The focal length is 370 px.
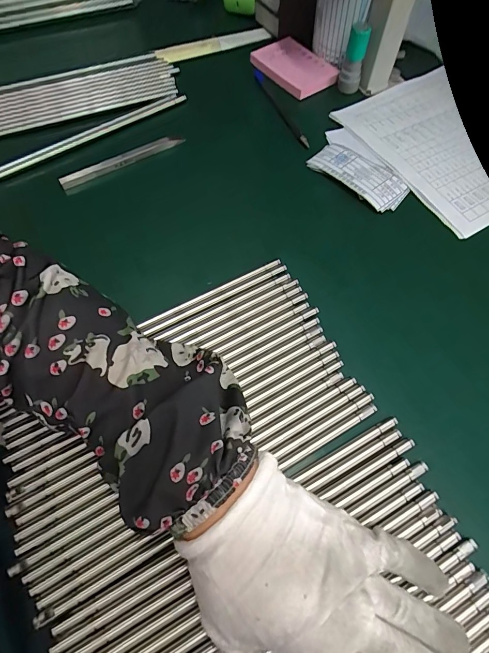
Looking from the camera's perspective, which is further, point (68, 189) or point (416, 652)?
point (68, 189)

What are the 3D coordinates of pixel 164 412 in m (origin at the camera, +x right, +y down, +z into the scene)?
(-0.041, 0.044, 0.190)

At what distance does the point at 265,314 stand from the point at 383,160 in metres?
0.230

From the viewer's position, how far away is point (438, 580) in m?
0.219

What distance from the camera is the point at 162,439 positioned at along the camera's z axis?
186 millimetres

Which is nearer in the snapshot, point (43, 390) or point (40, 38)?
point (43, 390)

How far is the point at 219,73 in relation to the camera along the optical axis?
472 mm

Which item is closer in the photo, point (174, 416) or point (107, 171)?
point (174, 416)

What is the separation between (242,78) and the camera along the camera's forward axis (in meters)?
0.461

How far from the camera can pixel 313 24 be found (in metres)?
0.457

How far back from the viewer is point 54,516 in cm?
23.4

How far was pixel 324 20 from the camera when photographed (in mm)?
433

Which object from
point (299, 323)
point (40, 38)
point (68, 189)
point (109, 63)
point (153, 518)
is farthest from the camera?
point (40, 38)

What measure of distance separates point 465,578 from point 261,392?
0.169 metres

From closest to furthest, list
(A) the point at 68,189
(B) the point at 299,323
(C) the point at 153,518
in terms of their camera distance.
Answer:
(C) the point at 153,518 → (B) the point at 299,323 → (A) the point at 68,189

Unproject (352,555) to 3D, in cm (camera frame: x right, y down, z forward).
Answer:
(5.9, 12.5, 20.3)

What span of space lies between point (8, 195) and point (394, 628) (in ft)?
1.579

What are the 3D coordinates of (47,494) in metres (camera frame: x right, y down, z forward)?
(-0.127, 0.108, 0.240)

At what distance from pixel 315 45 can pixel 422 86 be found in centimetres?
14.2

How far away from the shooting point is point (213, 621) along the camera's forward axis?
187 mm

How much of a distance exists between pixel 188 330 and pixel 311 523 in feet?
0.527

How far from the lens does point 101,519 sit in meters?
0.234

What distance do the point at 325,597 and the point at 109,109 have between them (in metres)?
0.493
